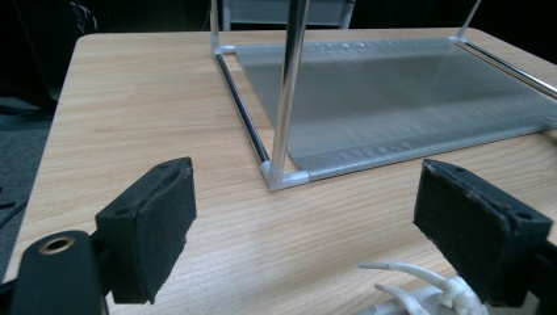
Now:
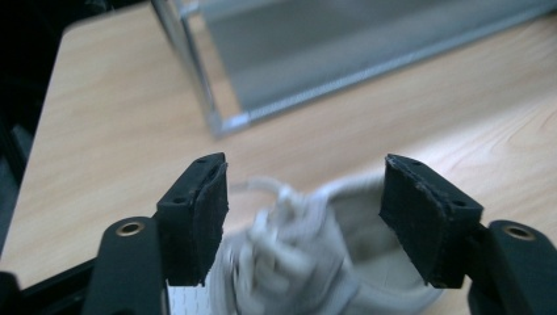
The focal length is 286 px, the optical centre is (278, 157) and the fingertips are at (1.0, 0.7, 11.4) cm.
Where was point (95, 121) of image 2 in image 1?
[124, 144]
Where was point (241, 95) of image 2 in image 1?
[293, 149]
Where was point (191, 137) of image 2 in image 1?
[241, 182]
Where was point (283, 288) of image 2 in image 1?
out of view
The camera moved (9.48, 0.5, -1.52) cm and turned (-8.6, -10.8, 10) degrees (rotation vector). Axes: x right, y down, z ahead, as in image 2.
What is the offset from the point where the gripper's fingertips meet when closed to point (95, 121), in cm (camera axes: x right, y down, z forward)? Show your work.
Same point in image 1: (124, 144)
Lens distortion: small
With the camera's turn undone = (124, 144) rotated by (8.6, 10.8, -10) degrees = (183, 124)
Parallax in x = 183 - 95 = 88 px
Pixels from centre = 183 - 278 = -95 px
Depth = (focal length * move right - pixels from centre * move ahead) / parallax = (286 * 9.48 - (-95) * (-1.52)) / 88 = (2711.28 - 144.4) / 88 = 2566.88 / 88 = 29.2 cm
Right of the camera: about -18.9 cm
Down from the camera: about -3.8 cm
From the fingertips = (right, down, depth) - fingertips = (-18.9, -3.8, 29.2) - (1.0, 0.7, 11.4) = (-19.9, -4.5, 17.8) cm
If I closed now, would that point be between the fingertips? no
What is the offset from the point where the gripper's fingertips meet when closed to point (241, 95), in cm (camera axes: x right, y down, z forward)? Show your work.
Same point in image 1: (293, 149)
Lens distortion: small
With the camera's turn undone = (293, 149) rotated by (8.6, 10.8, -10) degrees = (343, 97)
Parallax in x = 343 - 241 = 102 px
Pixels from centre = 343 - 278 = 65 px
Depth = (focal length * move right - pixels from centre * move ahead) / parallax = (286 * 9.48 - 65 * (-1.52)) / 102 = (2711.28 - (-98.8)) / 102 = 2810.08 / 102 = 27.5 cm
Right of the camera = (x - centre x) * depth / focal length = (241 - 278) * 27.5 / 286 = -3.6 cm
Down from the camera = (y - centre y) * depth / focal length = (95 - 157) * 27.5 / 286 = -6.0 cm
From the fingertips = (right, down, depth) - fingertips = (-3.6, -6.0, 27.5) - (1.0, 0.7, 11.4) = (-4.6, -6.7, 16.1) cm
If I closed now, would that point be between the fingertips? no
